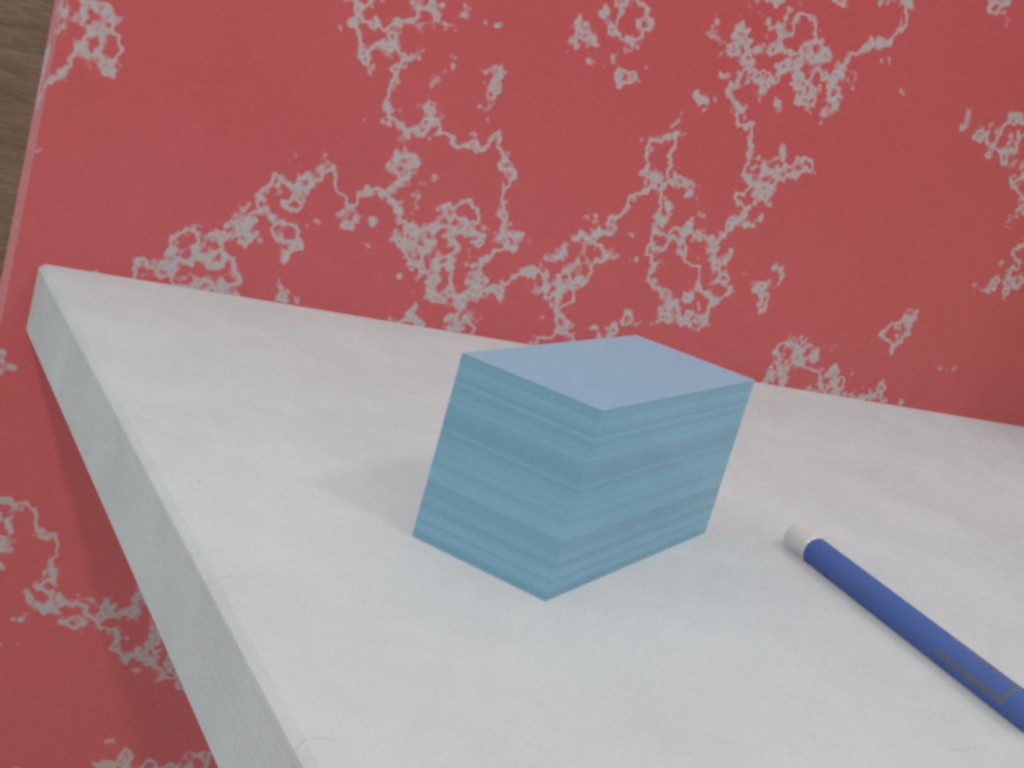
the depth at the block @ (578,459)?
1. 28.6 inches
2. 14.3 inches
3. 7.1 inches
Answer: 2
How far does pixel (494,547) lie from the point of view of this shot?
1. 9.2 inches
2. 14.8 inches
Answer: 2
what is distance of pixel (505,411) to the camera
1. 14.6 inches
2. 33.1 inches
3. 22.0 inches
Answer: 1
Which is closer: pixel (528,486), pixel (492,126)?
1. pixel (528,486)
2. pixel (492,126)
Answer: 1
